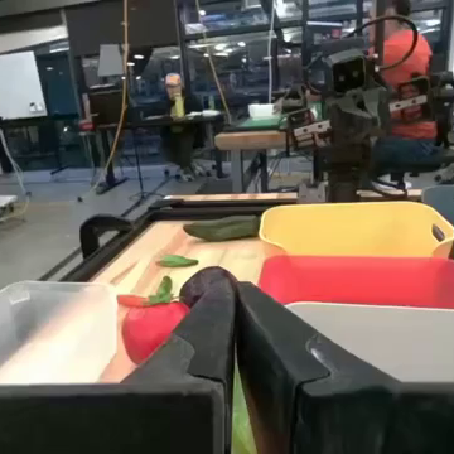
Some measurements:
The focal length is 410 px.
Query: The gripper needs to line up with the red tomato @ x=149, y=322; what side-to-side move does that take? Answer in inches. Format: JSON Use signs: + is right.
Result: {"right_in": -2.0}
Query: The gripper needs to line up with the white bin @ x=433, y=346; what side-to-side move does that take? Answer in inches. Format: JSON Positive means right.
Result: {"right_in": 6.3}
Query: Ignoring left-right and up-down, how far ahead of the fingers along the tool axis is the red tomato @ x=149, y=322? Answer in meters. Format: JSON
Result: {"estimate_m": 0.210}
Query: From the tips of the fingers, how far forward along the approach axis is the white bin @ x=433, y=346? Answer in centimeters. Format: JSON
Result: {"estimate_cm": 14.9}
